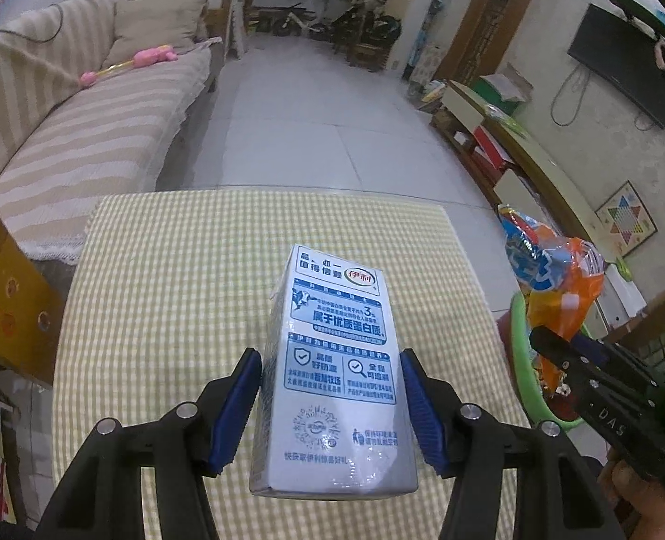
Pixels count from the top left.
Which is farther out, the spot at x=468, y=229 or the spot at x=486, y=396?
The spot at x=468, y=229
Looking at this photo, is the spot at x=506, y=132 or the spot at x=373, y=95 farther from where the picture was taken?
The spot at x=373, y=95
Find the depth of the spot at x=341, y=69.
Roughly 7.7 feet
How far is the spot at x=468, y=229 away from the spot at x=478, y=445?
Roughly 4.4 feet
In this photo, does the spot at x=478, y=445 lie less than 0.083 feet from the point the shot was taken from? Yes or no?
No
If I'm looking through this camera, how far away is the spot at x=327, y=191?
Roughly 3.7 feet
